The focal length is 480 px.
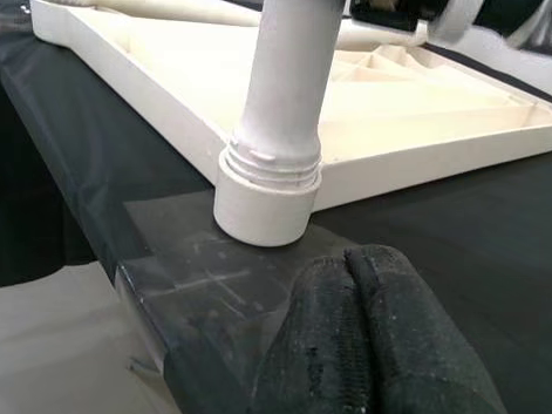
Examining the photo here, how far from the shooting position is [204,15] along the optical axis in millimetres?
456

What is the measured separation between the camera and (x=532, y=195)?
35.4 cm

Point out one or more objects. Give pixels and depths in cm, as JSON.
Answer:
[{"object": "socket", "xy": [266, 189], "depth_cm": 21.3}, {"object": "leg", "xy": [285, 67], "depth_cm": 18.9}]

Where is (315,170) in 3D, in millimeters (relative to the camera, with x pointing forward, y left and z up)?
(224, -20, 17)

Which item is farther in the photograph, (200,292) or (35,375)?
(35,375)

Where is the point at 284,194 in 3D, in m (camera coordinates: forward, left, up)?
(0.213, -0.004, 0.005)

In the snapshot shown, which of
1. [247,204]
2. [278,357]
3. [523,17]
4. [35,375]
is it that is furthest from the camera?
[35,375]

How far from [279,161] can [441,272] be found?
0.106m

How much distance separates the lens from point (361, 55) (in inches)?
21.35

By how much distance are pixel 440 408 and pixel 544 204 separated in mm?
345

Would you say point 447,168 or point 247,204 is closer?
point 247,204

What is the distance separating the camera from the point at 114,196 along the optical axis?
0.247 m

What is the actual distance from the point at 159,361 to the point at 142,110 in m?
0.189

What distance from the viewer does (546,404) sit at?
17.5 cm

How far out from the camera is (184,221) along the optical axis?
0.235 metres

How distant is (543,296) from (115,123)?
0.911ft

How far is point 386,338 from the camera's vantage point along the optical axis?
6.3 cm

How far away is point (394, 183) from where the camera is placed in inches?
11.55
